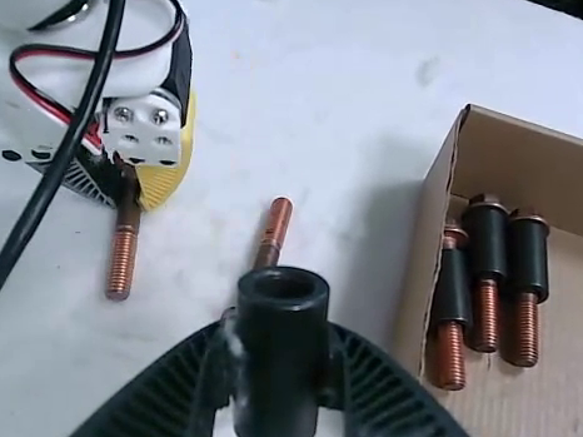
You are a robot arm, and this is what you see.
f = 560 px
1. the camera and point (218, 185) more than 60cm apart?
no
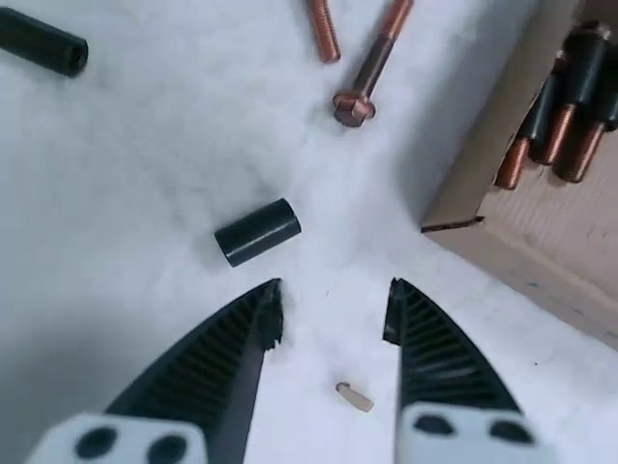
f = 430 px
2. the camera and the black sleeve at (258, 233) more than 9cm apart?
yes
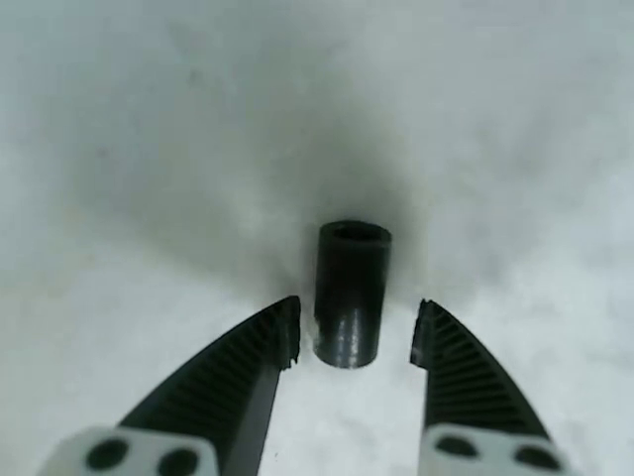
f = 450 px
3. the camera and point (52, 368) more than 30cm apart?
no
